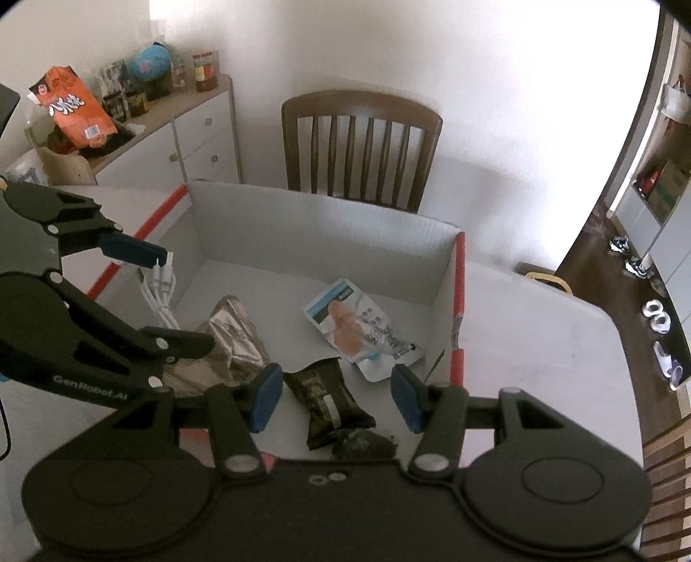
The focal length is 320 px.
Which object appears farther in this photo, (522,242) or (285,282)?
(522,242)

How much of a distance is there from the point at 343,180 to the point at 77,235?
0.946 m

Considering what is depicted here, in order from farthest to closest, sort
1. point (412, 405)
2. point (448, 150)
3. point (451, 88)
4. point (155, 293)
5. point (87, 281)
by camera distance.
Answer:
point (448, 150)
point (451, 88)
point (87, 281)
point (155, 293)
point (412, 405)

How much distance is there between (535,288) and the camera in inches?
14.55

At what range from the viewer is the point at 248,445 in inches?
2.44

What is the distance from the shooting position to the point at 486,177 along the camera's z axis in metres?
0.908

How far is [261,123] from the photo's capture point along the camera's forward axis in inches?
38.50

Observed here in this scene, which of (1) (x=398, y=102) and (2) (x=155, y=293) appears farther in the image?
(1) (x=398, y=102)

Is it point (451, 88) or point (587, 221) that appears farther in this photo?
point (587, 221)

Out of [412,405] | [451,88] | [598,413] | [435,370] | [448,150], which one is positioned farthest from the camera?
[448,150]

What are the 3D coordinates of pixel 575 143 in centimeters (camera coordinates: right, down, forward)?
(72.1, -46.4, 70.0)

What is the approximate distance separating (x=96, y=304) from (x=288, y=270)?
247mm

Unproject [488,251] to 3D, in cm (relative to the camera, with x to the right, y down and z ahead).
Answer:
(56.9, -16.6, 112.5)

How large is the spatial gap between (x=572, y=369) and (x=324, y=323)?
11.52 inches

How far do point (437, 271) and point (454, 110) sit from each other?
2.465 feet

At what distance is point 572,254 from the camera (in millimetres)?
1678

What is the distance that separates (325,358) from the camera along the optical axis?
29.3 centimetres

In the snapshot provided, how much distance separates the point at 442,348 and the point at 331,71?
2.974 feet

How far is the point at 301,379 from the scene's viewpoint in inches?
9.80

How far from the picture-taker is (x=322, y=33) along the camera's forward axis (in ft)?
2.279

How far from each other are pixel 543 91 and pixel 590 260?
1.557 m

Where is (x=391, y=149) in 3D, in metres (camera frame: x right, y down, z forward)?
(0.161, -0.445, 0.901)

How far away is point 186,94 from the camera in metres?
0.818
